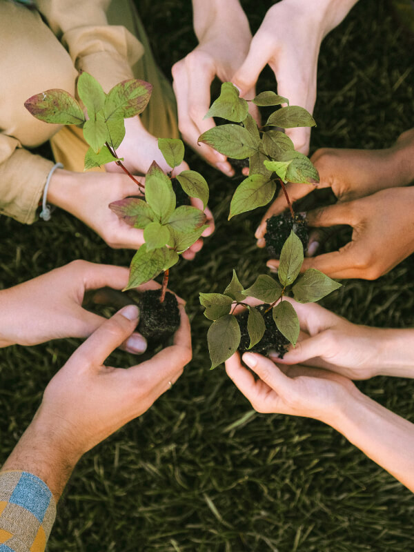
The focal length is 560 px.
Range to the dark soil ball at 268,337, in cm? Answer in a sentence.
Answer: The camera is separated from the dark soil ball at 268,337 by 52.9 cm.
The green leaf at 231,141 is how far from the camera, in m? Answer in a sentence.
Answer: Seen from the camera, the green leaf at 231,141 lies at a depth of 0.411 m.
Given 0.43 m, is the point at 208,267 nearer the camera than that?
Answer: Nope
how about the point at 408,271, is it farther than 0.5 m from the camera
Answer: Yep
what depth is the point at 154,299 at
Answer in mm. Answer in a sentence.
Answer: From the lens, the point at 154,299 is about 541 mm away.
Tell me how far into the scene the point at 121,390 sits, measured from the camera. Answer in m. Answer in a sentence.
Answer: Measured from the camera, the point at 121,390 is 0.511 m away.
